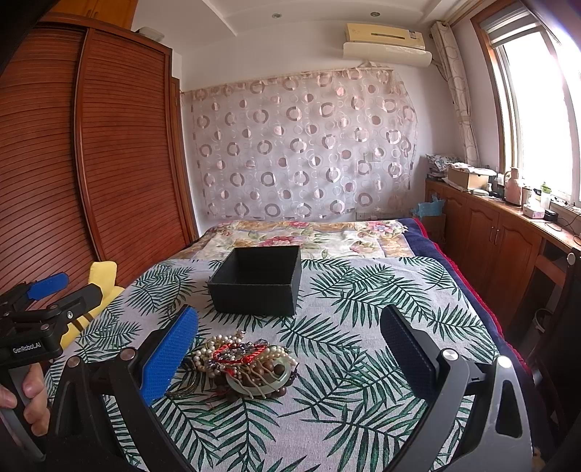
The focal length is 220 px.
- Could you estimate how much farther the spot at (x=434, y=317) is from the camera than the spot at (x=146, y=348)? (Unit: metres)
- 0.19 m.
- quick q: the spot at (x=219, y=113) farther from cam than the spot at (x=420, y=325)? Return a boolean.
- True
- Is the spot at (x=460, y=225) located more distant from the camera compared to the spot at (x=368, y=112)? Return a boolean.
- False
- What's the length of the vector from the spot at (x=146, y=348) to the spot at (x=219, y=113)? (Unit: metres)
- 2.38 m.
